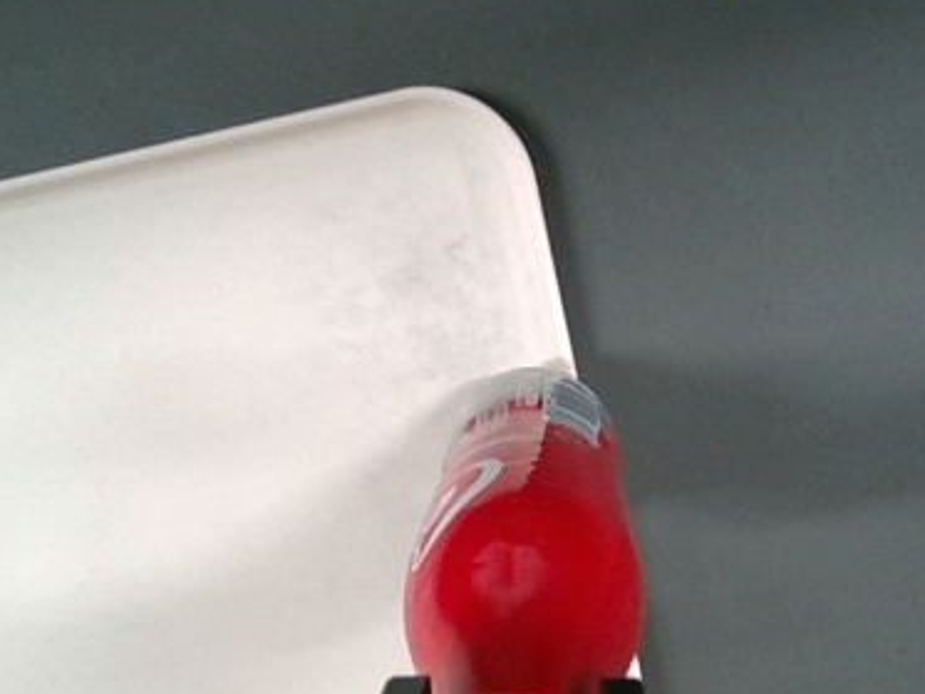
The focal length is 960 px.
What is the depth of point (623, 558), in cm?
19.4
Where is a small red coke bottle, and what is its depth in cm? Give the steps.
Pixel: (522, 566)
Opposite edges: (412, 658), (631, 658)
Size in pixels = 631 − 412 = 219 px
Actual size ≈ 4.1 cm
Distance = focal length × actual size / size in pixels = 960 × 4.1 / 219 = 18.0 cm
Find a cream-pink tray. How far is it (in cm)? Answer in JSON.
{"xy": [80, 553], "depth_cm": 34.0}
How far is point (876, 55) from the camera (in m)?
0.296
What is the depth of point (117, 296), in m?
0.316
